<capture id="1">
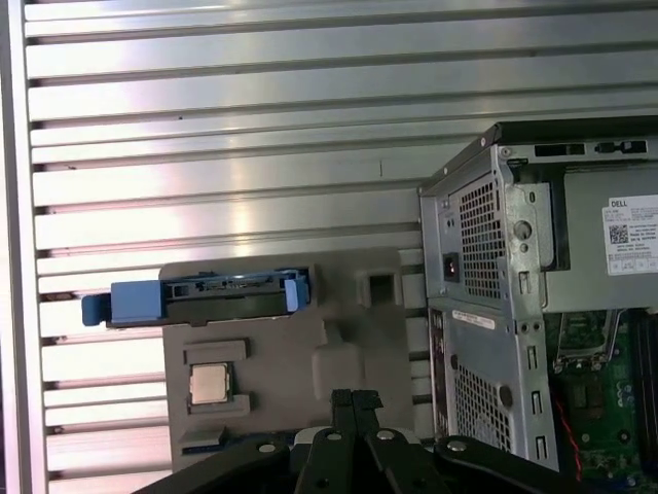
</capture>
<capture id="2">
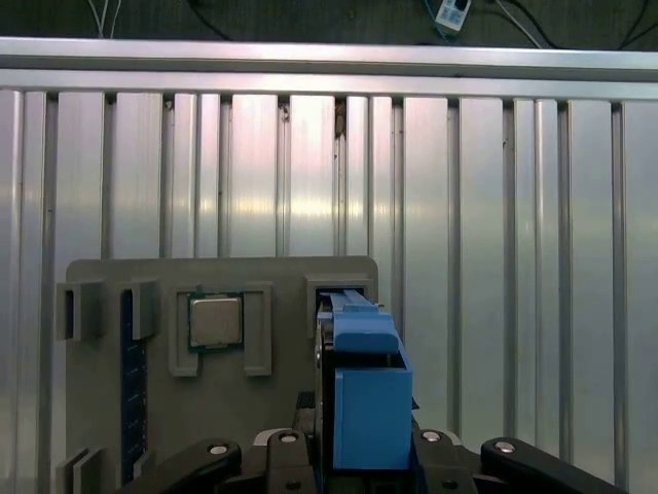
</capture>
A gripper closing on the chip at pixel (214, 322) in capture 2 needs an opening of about 1.3 inches.
